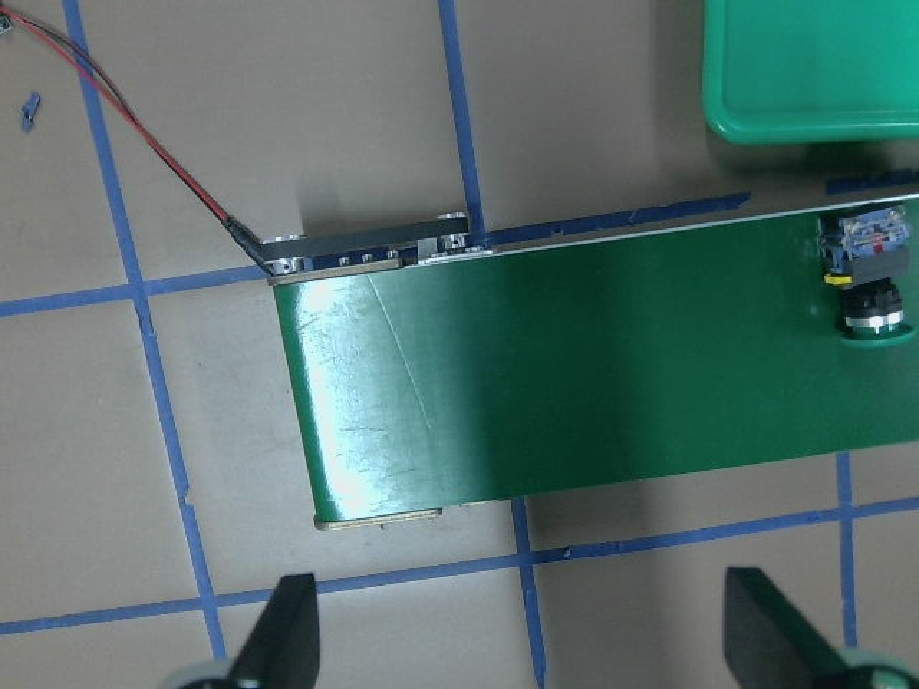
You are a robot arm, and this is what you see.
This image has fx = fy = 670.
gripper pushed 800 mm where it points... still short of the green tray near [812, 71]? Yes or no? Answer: no
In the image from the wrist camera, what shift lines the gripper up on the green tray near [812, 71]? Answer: right: 214 mm, then up: 207 mm
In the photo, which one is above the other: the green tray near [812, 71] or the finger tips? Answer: the green tray near [812, 71]
